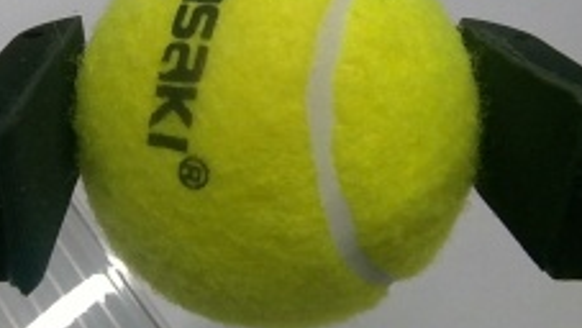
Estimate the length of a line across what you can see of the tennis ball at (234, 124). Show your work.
Real size ≈ 6.5 cm
Edges: (78, 116), (475, 137)
Size in pixels = √((475 - 78)² + (137 - 116)²) = 398 px
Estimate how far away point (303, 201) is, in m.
0.077
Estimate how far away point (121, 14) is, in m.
0.090
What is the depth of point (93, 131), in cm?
9.0
